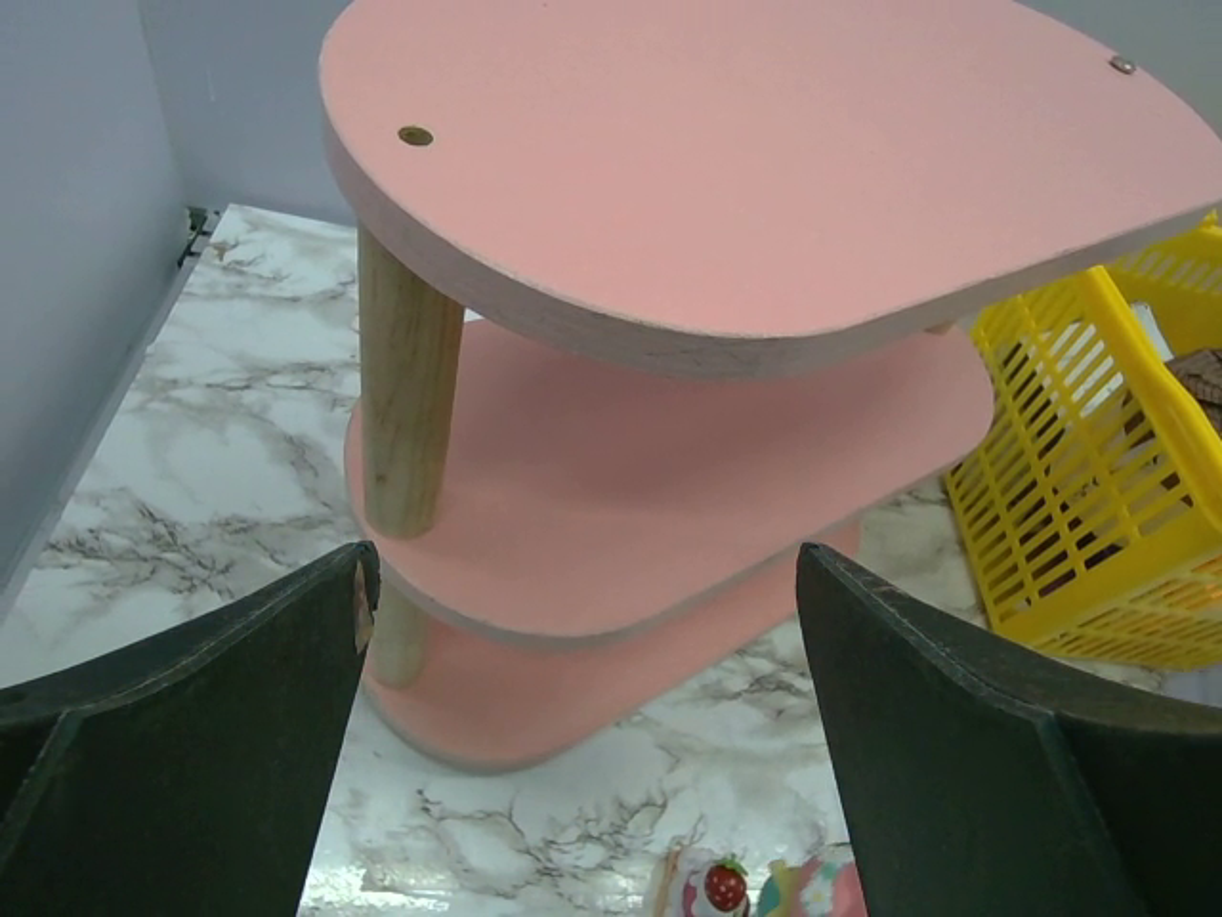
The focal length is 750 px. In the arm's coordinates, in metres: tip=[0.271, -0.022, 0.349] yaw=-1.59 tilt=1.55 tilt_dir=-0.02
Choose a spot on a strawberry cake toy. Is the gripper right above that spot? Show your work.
Strawberry cake toy: at (697, 883)
Spot straight below the gripper: (453, 877)
Gap right in the picture ≈ 0.122 m
Gap up in the picture ≈ -0.007 m
Picture right, in the arm's axes = (cos(yaw), sin(yaw)) = (cos(-1.59), sin(-1.59)) = (-0.019, -1.000)
Picture up, in the arm's axes = (-sin(yaw), cos(yaw)) = (1.000, -0.019)
Move = gap right × picture right + gap up × picture up = 0.122 × (-0.019, -1.000) + (-0.007) × (1.000, -0.019) = (-0.009, -0.122) m
Goal = tip + move = (0.271, -0.022) + (-0.009, -0.122) = (0.262, -0.144) m
Length of the move = √((-0.009)² + (-0.122)²) = 0.122 m
Lined up (within 0.02 m)? 0.122 ≥ 0.02, so no
